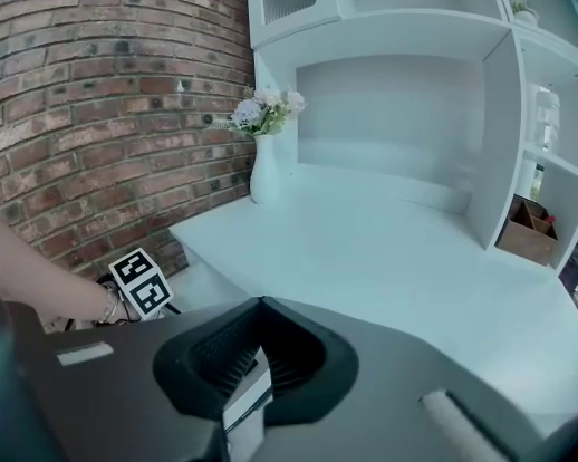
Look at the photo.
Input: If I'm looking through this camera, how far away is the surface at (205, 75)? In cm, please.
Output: 37.6
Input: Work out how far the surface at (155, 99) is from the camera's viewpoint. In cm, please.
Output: 29.4
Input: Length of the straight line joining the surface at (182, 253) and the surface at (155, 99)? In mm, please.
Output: 514
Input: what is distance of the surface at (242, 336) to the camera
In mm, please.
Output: 87
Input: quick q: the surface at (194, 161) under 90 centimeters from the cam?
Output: yes
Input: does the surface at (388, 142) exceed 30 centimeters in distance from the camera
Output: yes
